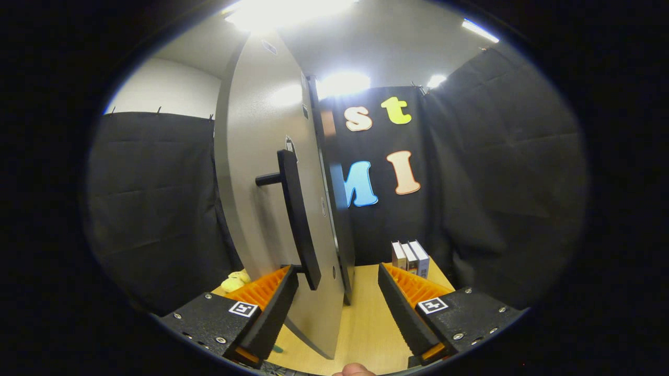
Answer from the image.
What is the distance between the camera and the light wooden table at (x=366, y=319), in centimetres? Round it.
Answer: 42 cm.
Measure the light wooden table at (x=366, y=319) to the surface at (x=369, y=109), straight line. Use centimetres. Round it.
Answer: 130 cm.
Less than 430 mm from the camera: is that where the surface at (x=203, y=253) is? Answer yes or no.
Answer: No.
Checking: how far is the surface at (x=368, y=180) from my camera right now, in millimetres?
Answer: 1042 mm.
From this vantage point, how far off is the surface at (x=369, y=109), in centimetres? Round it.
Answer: 102 cm.
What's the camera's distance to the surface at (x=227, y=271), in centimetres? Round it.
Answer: 92 cm.
